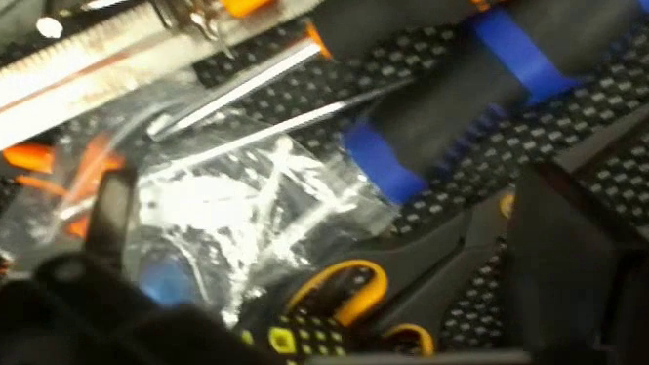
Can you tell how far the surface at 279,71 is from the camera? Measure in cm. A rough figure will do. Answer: 26 centimeters
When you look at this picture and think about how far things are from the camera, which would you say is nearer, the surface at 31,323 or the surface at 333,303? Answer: the surface at 31,323
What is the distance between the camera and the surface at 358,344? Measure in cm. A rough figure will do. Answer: 29 centimeters
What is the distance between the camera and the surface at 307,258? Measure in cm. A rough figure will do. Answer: 28 centimeters
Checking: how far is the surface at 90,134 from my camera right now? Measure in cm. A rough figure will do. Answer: 27 centimeters
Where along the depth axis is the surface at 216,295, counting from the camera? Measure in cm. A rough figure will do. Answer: 28 centimeters
